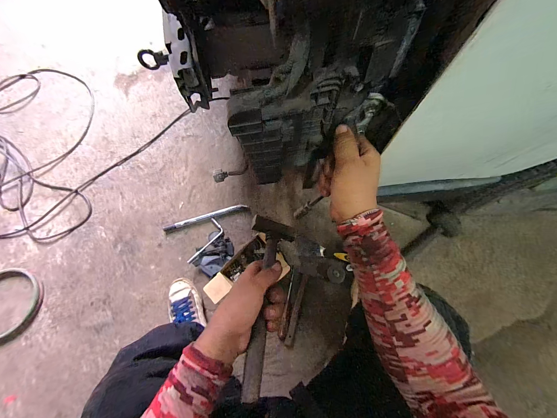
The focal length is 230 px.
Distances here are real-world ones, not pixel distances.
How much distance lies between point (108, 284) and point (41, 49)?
131.5 centimetres

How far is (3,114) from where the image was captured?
1.00m

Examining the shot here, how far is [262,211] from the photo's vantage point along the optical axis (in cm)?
88.4

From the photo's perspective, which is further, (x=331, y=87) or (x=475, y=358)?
(x=475, y=358)

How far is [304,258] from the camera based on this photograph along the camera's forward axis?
2.637 ft

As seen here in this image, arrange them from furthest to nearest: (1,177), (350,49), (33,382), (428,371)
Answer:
(1,177) > (33,382) > (428,371) > (350,49)

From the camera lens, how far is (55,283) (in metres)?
0.79

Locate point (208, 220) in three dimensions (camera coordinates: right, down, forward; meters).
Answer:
(-0.254, 0.043, 0.846)

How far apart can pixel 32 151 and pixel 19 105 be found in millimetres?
261

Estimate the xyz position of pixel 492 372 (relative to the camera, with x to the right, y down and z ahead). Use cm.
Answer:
(67.9, 52.0, 74.3)

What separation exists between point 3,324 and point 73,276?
259mm

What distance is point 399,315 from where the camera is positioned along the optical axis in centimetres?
26.2

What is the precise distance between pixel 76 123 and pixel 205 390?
1.19 metres

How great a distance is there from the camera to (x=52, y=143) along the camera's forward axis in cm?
97.2

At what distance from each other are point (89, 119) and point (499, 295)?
169.1 centimetres

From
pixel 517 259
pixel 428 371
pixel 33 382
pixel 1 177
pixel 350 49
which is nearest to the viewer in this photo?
pixel 350 49

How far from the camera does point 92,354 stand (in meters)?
0.73

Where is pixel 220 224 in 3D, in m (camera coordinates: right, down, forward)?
(-0.207, 0.054, 0.841)

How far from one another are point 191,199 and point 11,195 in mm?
670

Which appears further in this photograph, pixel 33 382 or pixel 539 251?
pixel 539 251

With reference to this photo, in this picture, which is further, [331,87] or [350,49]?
[331,87]

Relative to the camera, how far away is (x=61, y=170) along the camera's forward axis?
0.91 metres

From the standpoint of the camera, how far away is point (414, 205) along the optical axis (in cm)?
88.2
